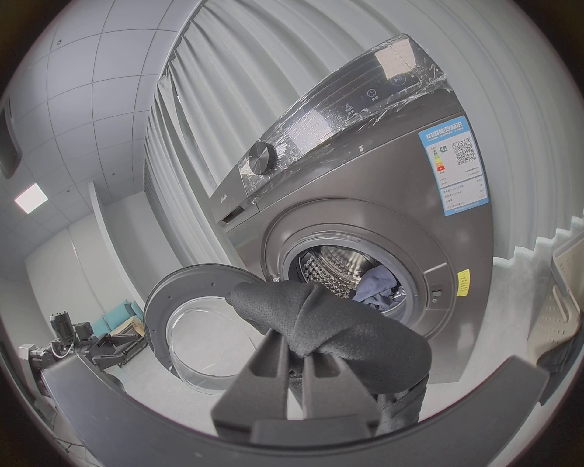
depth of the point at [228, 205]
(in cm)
About 38.6 centimeters
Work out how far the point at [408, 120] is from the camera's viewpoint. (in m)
About 0.132 meters
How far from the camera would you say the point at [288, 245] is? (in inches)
About 14.0 inches
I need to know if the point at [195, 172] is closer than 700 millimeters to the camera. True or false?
False
